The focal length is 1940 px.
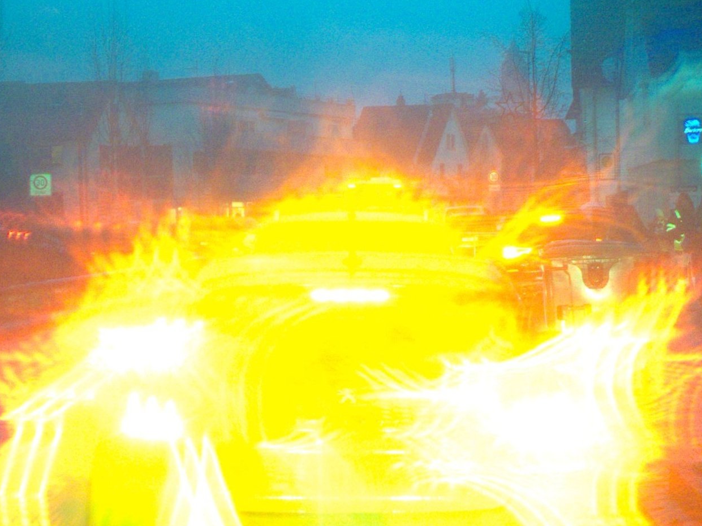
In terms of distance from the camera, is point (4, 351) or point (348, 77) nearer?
point (348, 77)

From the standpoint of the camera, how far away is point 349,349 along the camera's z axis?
605cm

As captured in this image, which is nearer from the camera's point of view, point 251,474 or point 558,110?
point 251,474

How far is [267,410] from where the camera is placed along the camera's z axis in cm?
598

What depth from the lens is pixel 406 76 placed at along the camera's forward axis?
19.3ft

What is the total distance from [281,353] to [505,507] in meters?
0.84

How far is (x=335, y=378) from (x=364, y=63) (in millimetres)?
979

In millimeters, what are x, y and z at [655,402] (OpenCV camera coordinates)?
(2615, 1193, 16564)

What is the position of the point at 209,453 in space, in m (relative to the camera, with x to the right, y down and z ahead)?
(-0.44, 0.59, 6.01)

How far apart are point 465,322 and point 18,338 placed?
777 inches

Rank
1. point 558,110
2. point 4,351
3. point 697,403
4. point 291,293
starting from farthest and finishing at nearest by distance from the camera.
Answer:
1. point 558,110
2. point 4,351
3. point 697,403
4. point 291,293

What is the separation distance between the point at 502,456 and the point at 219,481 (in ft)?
2.87

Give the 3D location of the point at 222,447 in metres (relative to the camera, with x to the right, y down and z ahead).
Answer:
(-0.40, 0.57, 6.00)

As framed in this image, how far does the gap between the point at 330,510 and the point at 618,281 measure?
11179 millimetres

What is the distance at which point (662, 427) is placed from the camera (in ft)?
47.4

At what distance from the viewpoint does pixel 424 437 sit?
590 centimetres

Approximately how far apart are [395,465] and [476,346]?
0.49 metres

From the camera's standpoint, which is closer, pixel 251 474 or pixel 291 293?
pixel 251 474

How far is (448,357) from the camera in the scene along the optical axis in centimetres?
598

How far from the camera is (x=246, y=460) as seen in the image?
5.94 meters

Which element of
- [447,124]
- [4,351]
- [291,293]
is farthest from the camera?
[4,351]

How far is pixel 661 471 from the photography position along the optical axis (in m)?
12.0

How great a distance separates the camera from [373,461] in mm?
5917
